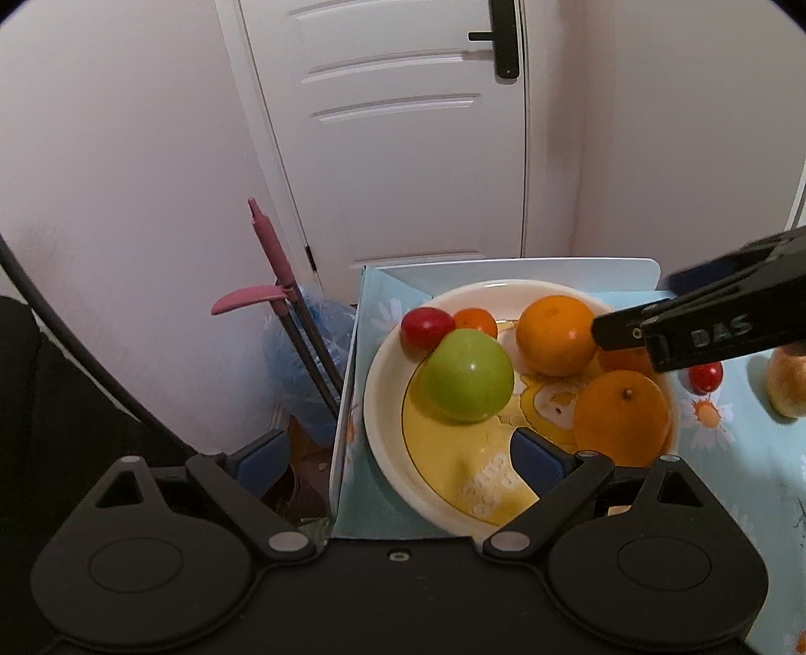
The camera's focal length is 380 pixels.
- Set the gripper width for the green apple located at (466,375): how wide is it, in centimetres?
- I'd estimate 5.5 cm.
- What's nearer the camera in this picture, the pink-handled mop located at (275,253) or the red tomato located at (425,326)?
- The nearer one is the red tomato.
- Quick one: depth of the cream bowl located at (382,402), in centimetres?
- It's 23.3 cm away.
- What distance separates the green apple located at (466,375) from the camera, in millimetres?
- 210 mm from the camera.
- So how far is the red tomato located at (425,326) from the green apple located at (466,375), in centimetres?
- Somewhere around 5.0 cm.
